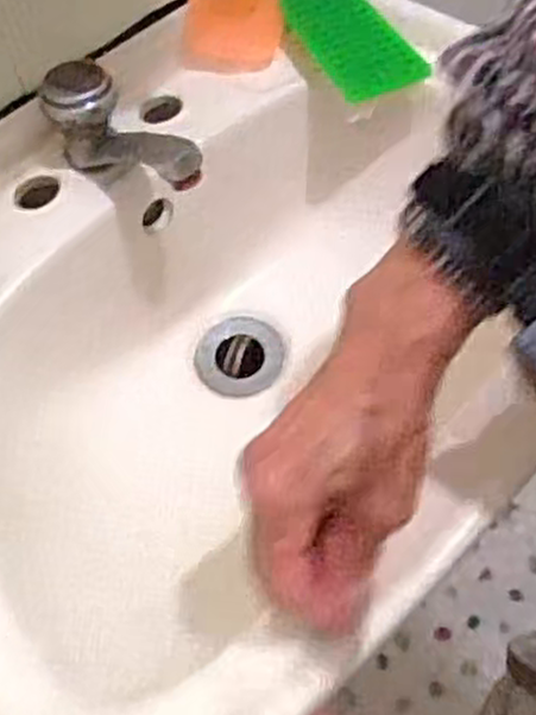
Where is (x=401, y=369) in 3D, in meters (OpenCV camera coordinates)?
(0.049, 0.003, 0.336)

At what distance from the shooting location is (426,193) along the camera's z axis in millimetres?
338

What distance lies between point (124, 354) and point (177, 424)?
0.056 m

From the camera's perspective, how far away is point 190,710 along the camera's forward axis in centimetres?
38.3

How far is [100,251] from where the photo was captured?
1.784 feet

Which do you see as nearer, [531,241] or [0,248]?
[531,241]

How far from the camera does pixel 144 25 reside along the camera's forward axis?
1.944ft

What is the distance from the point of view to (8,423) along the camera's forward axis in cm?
49.2

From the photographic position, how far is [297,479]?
336mm

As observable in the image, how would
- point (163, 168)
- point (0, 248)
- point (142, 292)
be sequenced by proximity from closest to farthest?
point (163, 168) < point (0, 248) < point (142, 292)

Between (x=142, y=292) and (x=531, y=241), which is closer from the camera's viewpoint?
(x=531, y=241)

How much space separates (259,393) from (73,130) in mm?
220

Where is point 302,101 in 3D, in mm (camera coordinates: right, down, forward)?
(24, -170, 571)

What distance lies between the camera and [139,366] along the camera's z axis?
1.892 ft

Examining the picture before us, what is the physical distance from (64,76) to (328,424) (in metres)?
0.294

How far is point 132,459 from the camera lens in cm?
53.4

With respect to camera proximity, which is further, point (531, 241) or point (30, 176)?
point (30, 176)

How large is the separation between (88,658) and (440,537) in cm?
16.6

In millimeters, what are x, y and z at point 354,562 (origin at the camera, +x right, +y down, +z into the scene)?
(33, 76, 363)

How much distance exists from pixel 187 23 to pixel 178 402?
0.844ft

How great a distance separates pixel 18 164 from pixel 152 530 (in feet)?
0.787

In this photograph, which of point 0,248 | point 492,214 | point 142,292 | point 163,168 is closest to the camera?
point 492,214

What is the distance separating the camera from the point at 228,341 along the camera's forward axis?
62.3cm
